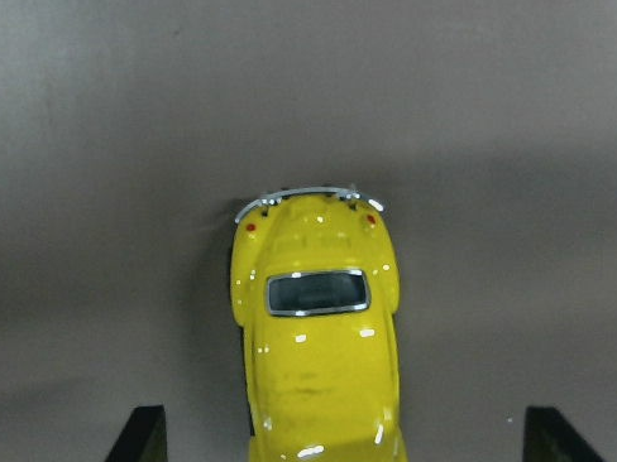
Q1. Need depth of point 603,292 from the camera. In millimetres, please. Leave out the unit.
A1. 194

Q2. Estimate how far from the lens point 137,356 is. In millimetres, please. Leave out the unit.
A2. 190

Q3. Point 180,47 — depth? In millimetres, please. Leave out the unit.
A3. 168

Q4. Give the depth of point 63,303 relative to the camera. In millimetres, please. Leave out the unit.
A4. 184

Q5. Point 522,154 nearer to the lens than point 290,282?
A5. No

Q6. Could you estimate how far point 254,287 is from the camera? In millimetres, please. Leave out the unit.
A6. 157

